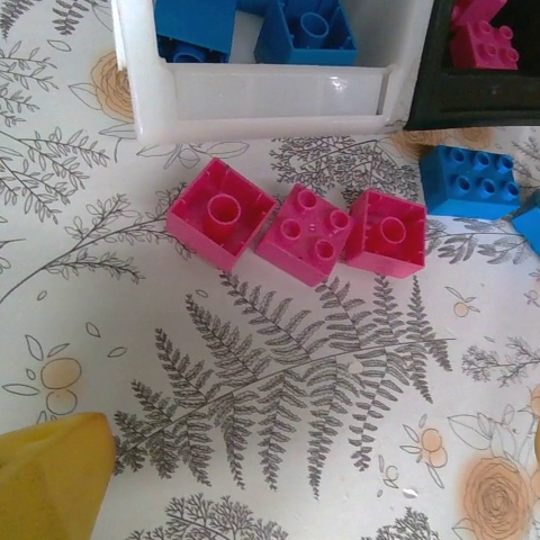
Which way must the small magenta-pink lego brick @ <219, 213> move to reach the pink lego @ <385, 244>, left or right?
Right.
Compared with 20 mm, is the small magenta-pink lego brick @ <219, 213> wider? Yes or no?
Yes.
